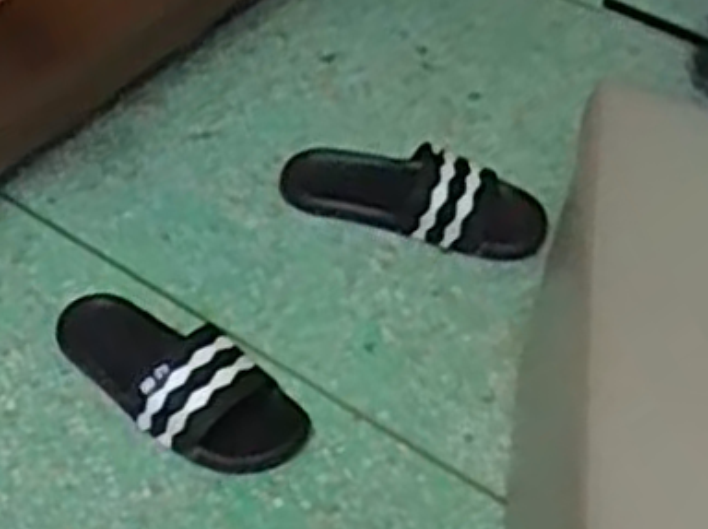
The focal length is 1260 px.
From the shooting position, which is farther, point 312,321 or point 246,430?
point 312,321

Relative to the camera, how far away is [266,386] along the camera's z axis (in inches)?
42.71

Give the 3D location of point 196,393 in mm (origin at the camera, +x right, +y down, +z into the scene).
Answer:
(-133, 109, 1061)

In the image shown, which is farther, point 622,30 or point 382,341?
point 622,30

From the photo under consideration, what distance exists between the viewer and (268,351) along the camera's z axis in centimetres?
115.8

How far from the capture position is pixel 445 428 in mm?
1114

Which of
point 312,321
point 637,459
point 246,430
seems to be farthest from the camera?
point 312,321

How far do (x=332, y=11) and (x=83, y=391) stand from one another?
595mm

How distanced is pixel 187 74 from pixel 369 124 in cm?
20.6

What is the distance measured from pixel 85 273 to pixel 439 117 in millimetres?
438

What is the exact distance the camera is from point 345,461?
1.080 m

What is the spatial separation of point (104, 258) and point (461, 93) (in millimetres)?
457

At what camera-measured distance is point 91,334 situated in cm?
111.9

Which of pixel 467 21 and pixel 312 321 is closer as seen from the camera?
pixel 312 321

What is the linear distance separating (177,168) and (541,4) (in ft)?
1.705

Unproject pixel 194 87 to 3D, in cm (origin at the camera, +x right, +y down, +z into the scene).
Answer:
(-17.3, -19.1, 137.8)

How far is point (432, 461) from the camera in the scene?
1.091m

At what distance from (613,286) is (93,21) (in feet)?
1.860

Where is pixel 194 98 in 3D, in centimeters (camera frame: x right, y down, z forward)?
(-17.0, -17.6, 135.7)

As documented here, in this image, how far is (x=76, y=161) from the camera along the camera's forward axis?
129.0 cm

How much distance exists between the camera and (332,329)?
3.875 feet

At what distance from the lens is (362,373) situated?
115.0 cm

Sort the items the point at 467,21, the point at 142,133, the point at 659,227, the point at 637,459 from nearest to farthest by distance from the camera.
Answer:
the point at 637,459 < the point at 659,227 < the point at 142,133 < the point at 467,21
